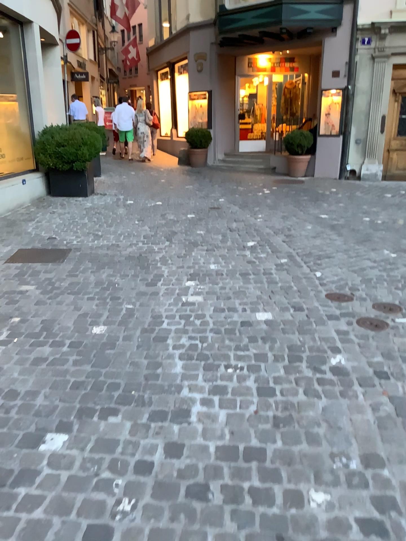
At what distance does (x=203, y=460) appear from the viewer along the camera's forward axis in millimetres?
1738

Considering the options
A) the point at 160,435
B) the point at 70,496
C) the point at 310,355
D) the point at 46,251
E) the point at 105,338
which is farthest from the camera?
the point at 46,251

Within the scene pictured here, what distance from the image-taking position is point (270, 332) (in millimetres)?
2809

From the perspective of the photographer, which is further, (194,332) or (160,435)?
(194,332)

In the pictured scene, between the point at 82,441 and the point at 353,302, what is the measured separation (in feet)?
7.19

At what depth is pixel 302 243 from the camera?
4.83m

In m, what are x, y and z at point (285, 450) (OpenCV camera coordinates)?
(0.33, 0.74, 1.79)

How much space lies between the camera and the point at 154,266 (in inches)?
159

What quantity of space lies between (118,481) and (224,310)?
164 centimetres

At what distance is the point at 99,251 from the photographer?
4465 millimetres

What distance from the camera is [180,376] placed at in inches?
91.7

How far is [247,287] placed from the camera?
355 centimetres

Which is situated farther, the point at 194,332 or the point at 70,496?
the point at 194,332

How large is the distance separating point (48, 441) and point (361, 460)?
1.24 m

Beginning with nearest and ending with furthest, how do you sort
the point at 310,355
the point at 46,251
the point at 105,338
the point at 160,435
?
the point at 160,435, the point at 310,355, the point at 105,338, the point at 46,251

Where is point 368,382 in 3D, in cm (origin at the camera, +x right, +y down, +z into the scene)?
(84, 59, 226)

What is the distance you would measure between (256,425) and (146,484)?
56 cm

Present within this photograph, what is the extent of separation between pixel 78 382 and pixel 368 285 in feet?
7.93

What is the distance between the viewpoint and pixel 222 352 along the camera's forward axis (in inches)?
101

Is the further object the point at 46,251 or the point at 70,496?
the point at 46,251

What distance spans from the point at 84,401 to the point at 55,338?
724mm

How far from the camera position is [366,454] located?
177cm

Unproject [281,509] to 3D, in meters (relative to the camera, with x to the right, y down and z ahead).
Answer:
(0.27, 0.83, 1.51)
